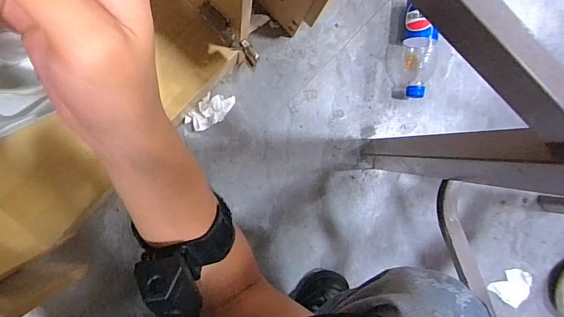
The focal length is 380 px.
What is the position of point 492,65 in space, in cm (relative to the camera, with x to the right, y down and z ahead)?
(14.1, -6.2, 25.5)

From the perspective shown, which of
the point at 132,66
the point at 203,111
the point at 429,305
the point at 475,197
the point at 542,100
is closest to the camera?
the point at 132,66

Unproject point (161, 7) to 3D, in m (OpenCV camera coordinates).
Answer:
(-0.169, -0.212, 0.535)

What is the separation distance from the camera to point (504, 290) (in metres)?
0.716

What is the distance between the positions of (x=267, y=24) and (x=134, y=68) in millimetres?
520

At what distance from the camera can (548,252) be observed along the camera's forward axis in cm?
71.9

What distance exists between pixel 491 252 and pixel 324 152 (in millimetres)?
368

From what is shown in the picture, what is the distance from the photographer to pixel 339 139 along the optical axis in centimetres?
67.4

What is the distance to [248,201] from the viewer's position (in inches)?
25.88

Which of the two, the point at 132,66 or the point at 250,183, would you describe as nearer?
the point at 132,66

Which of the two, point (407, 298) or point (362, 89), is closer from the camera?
point (407, 298)

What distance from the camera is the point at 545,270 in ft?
2.342

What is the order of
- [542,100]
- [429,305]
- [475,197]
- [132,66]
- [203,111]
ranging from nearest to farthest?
[132,66]
[542,100]
[429,305]
[203,111]
[475,197]

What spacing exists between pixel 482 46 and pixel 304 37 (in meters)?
0.450

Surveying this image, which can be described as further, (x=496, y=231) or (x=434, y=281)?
(x=496, y=231)

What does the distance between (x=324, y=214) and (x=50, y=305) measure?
0.473m

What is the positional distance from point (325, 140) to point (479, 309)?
0.397 meters

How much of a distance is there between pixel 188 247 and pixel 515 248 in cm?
66.9

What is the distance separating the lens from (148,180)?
22.2 cm

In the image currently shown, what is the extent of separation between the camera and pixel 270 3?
0.613 meters

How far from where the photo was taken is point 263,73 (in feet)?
2.147

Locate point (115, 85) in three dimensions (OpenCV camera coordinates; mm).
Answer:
(-71, -31, 162)

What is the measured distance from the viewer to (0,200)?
0.518 m
